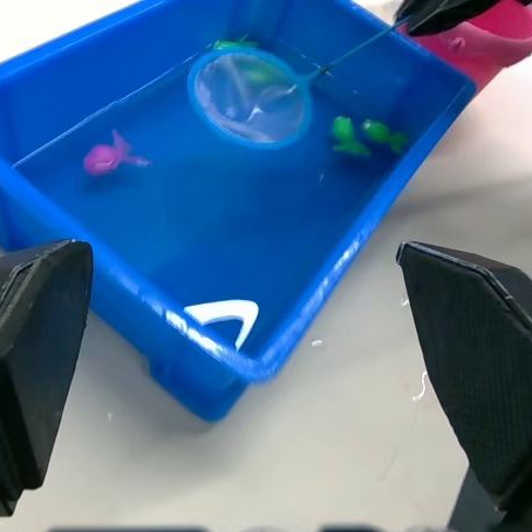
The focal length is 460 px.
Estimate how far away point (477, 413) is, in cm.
7.2
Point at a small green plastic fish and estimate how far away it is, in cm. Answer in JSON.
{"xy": [379, 131], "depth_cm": 34.8}
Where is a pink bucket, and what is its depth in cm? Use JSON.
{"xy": [496, 40], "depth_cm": 33.3}
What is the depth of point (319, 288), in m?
0.202
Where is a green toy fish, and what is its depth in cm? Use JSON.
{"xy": [342, 129], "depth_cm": 34.2}
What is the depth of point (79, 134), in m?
0.276
